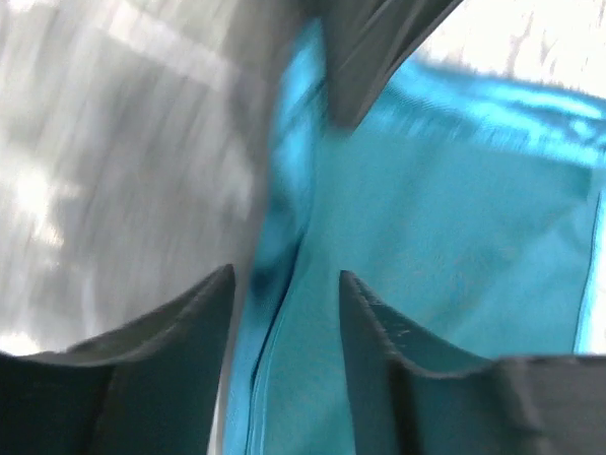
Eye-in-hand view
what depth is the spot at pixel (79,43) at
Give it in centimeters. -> Roughly 13.1 centimeters.
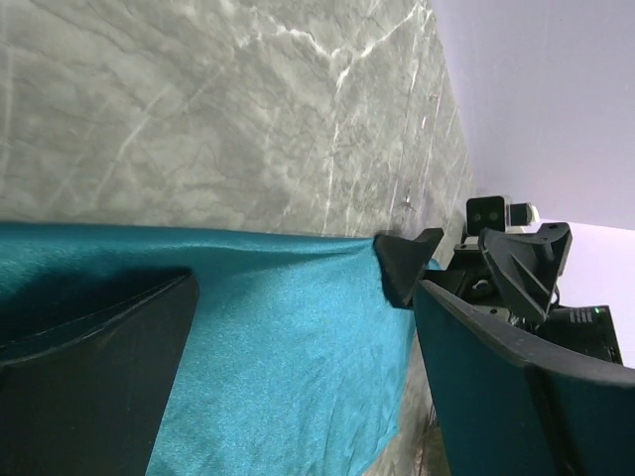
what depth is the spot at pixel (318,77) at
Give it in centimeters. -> Roughly 21.4 centimeters.
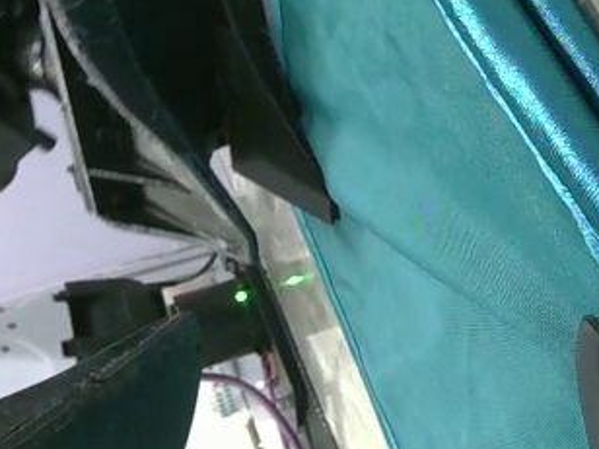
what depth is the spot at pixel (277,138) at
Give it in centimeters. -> Roughly 32.4 centimeters.
